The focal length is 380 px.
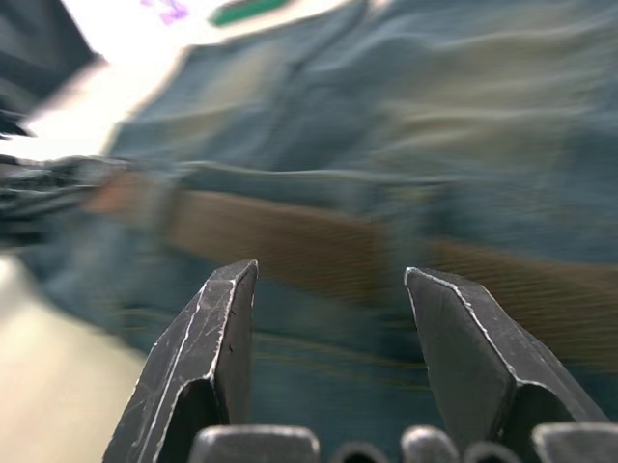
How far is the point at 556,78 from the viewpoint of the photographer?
0.667 ft

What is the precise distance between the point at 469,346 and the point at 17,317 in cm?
32.2

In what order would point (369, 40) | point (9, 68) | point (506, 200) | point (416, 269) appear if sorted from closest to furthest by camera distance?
point (416, 269), point (506, 200), point (369, 40), point (9, 68)

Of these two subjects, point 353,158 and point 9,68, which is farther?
point 9,68

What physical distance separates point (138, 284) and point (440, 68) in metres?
0.225

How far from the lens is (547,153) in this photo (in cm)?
17.4

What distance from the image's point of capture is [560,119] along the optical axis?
0.600 feet

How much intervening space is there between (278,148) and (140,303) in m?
0.136

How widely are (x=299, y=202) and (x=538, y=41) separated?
18.6 centimetres

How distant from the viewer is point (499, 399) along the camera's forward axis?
6.1 centimetres

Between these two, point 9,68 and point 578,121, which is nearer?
point 578,121

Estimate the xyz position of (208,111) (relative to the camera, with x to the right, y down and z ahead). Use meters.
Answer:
(-0.098, -0.112, 0.360)

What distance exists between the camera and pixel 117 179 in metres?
0.233

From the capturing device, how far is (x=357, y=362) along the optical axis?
0.394 feet

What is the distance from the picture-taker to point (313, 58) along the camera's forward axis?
0.333 m

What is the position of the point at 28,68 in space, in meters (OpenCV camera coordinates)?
(-0.654, -0.371, 0.865)

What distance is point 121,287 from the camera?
7.52 inches
